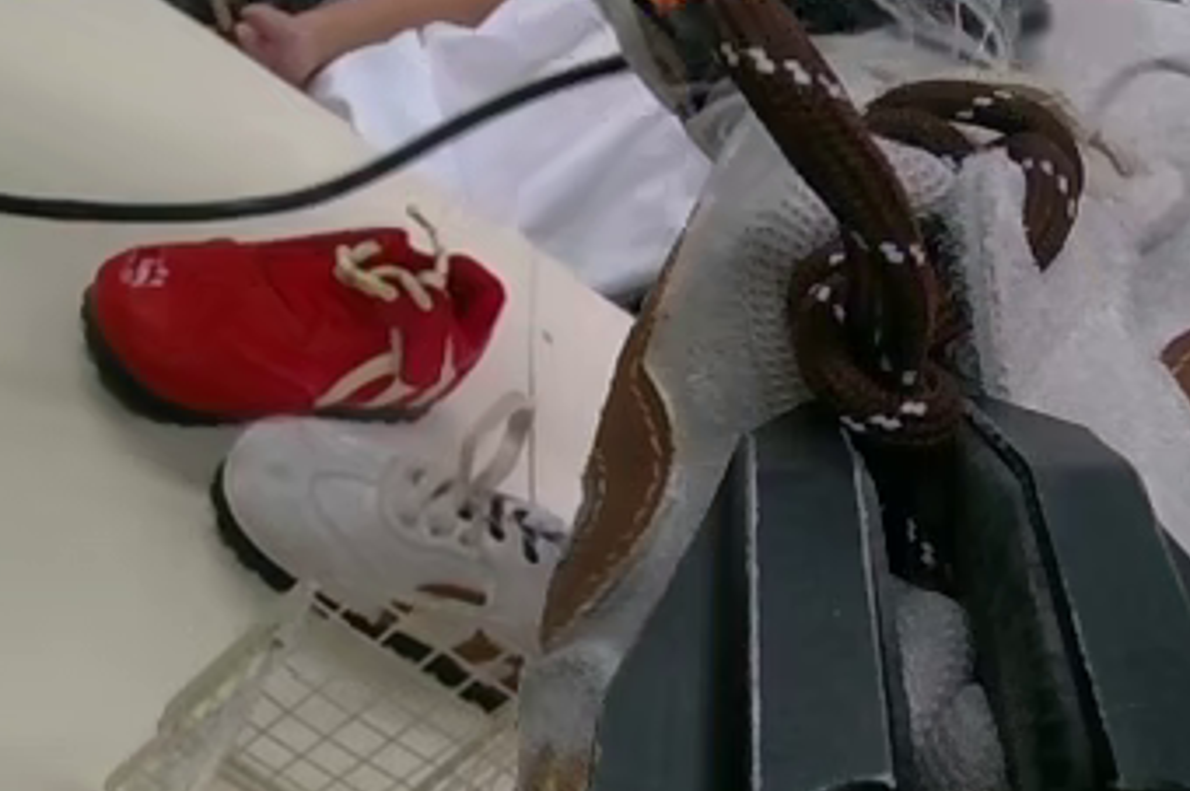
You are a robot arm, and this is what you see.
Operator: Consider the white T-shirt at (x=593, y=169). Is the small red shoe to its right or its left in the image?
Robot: left
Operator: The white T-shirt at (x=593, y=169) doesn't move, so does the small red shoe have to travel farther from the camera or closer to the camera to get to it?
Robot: farther
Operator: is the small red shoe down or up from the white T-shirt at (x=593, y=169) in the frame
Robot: down
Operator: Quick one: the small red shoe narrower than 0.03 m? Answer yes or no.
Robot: no
